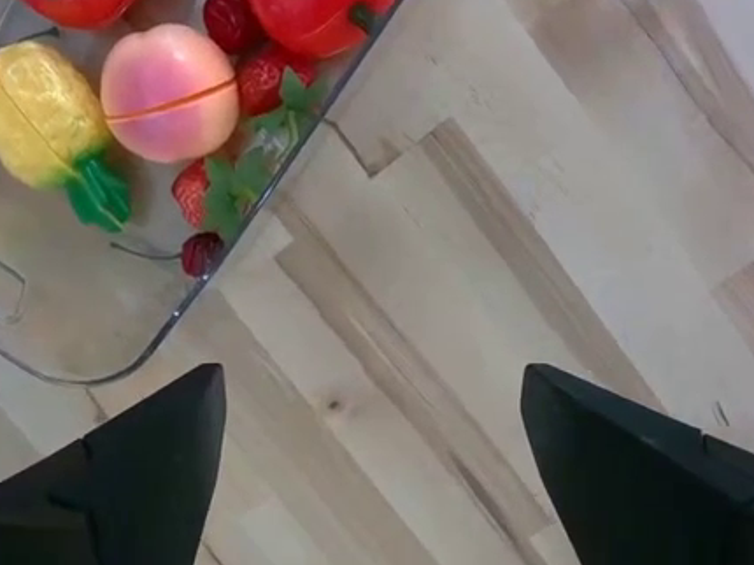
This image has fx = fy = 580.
The peach is roughly 51mm across.
The distance from the camera to the peach is 210mm.
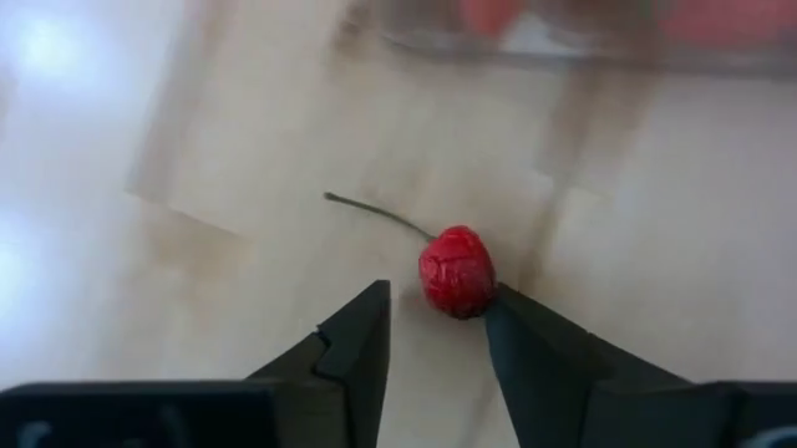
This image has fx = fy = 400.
The red berry is roughly 17mm across.
The distance from the camera to the red berry is 93mm.
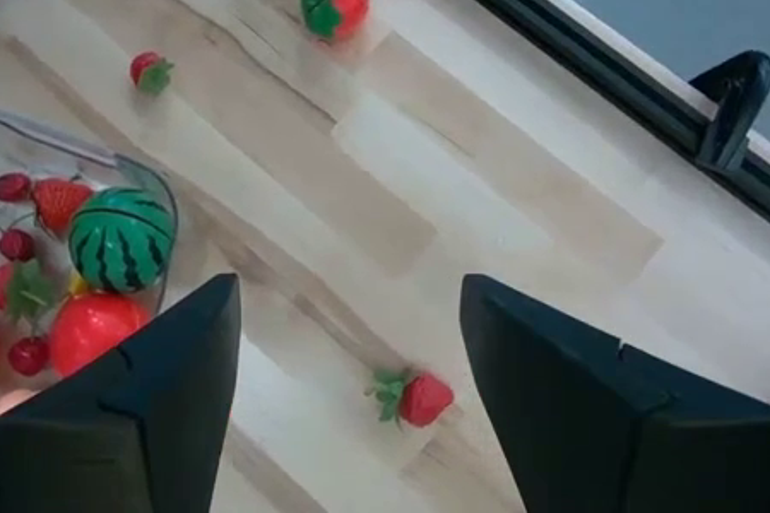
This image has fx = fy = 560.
The round striped green melon is roughly 58mm across.
The distance from the camera to the round striped green melon is 305mm.
